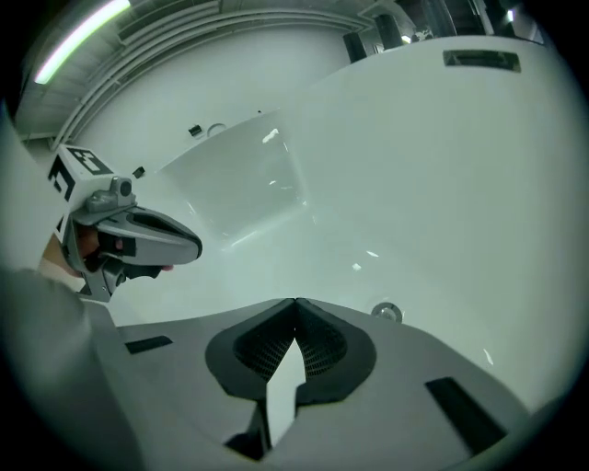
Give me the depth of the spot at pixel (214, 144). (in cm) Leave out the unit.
49.5
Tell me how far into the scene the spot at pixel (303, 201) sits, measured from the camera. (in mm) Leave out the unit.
611
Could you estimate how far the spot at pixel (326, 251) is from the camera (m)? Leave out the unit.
0.477
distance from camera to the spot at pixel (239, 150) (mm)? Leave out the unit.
530
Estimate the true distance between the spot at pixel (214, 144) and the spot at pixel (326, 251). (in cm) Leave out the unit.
63.5
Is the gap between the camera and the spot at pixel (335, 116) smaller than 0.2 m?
no
